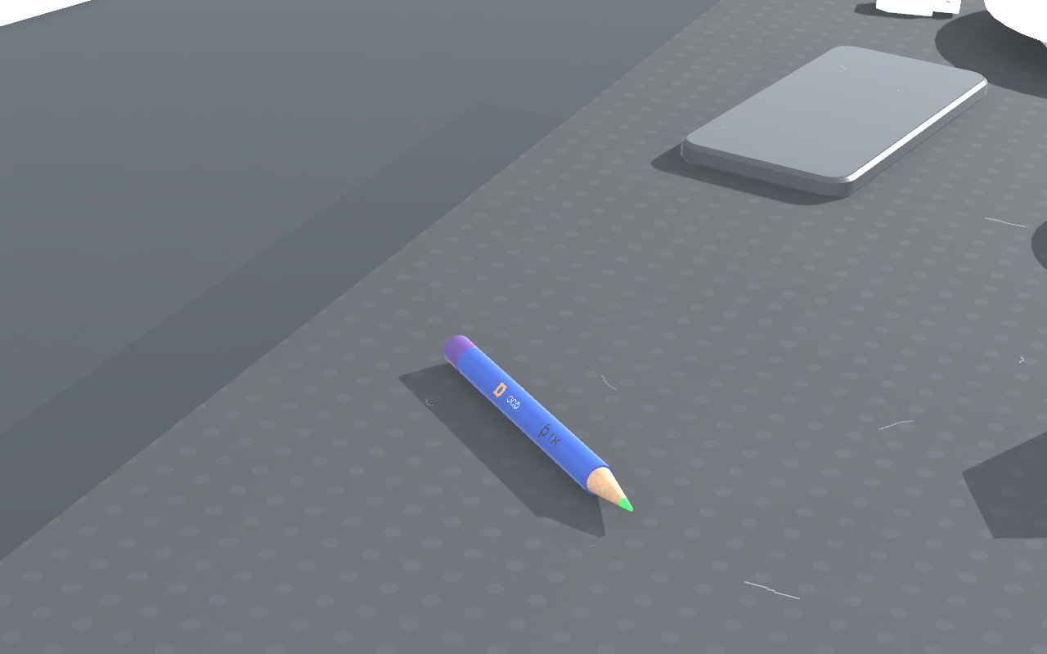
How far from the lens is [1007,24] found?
0.897 meters

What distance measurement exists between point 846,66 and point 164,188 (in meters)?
2.365

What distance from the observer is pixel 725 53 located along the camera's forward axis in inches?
35.51

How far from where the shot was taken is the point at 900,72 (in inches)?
33.84

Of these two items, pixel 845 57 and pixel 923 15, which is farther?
pixel 923 15

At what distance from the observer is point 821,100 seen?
32.53 inches

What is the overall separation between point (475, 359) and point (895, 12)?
0.428 metres

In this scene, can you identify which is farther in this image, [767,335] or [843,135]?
[843,135]

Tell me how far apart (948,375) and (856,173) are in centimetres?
14.8

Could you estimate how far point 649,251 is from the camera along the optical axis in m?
0.708

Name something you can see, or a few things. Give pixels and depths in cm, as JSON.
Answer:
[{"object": "phone", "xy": [834, 121], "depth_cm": 80.5}]

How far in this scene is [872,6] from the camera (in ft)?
3.180

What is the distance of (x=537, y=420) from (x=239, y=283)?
89.89 inches

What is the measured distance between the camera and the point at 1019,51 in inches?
35.98

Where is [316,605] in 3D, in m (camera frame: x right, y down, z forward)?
(-0.052, 0.070, 0.509)

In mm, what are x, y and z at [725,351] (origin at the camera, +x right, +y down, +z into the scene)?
(64, 8, 640)

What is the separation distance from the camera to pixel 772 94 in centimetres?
83.1

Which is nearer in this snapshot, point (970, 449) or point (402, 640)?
point (402, 640)
